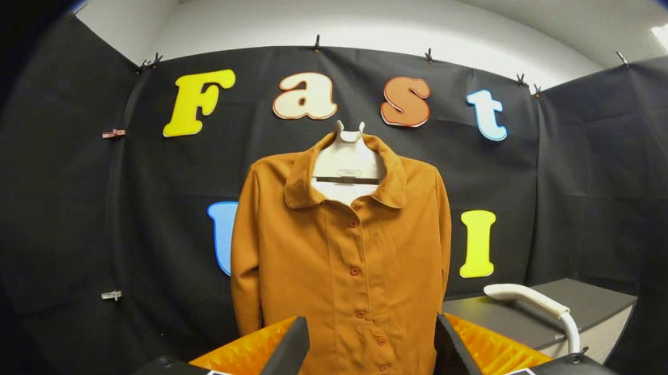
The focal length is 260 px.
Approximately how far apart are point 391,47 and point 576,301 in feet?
4.32

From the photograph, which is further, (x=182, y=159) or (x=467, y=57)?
(x=467, y=57)

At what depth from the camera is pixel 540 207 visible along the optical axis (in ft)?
3.21

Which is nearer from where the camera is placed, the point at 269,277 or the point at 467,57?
the point at 269,277

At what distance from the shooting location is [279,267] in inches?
17.34

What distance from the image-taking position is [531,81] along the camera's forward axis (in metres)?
1.12

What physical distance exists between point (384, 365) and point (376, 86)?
1048mm

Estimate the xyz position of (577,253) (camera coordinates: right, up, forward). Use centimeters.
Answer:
(107.6, -31.5, 76.7)

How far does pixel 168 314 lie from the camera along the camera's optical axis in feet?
2.46

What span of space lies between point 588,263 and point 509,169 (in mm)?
644

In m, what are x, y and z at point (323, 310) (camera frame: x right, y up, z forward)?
(-0.027, -0.255, 0.434)

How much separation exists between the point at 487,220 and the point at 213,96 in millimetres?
1245

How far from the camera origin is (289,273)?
17.40 inches

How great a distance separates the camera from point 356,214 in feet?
1.53

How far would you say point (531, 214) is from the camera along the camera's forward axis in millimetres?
992

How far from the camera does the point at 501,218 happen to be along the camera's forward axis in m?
0.98

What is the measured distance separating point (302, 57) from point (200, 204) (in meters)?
0.75

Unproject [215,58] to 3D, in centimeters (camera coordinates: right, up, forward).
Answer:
(-52.8, 63.7, 92.3)

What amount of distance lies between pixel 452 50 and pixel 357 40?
0.50 meters

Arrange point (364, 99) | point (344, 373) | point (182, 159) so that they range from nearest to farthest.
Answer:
point (344, 373) < point (182, 159) < point (364, 99)

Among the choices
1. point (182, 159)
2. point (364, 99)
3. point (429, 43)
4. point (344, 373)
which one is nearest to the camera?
point (344, 373)

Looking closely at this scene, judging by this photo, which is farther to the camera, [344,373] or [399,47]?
[399,47]

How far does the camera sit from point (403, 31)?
3.528 feet
